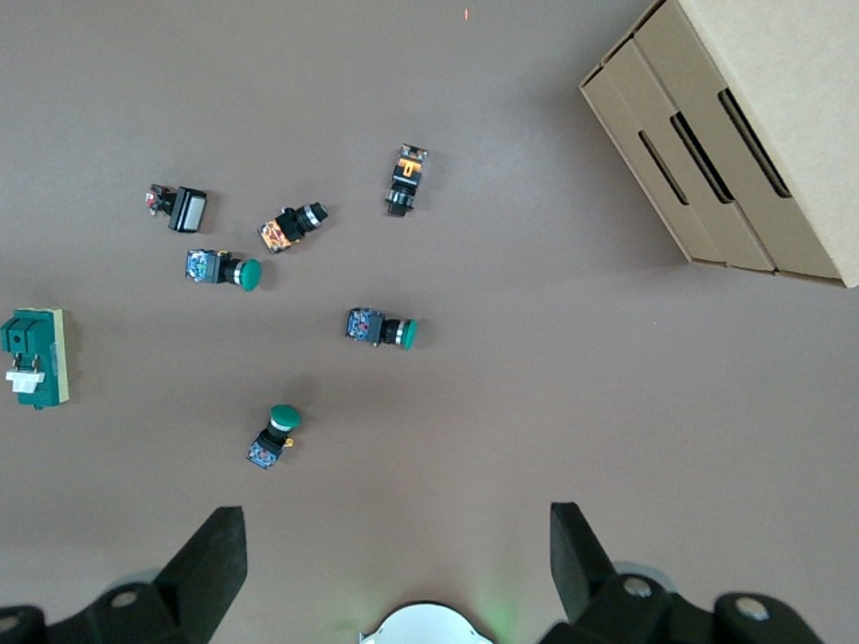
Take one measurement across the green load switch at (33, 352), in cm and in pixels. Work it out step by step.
True span ≈ 12.3 cm
Opposite edges: (30, 309), (38, 408)
Span in the image = √((38 − 30)² + (408 − 309)²) = 99 px
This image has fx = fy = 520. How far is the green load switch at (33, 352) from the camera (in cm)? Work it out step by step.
Depth = focal length × true span ÷ span in the image = 520 × 12.3 ÷ 99 = 64.6 cm
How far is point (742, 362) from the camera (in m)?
0.63
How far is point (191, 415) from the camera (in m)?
0.67
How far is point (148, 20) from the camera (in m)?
0.58
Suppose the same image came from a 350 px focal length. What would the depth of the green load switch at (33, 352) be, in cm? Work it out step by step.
Depth = focal length × true span ÷ span in the image = 350 × 12.3 ÷ 99 = 43.5 cm
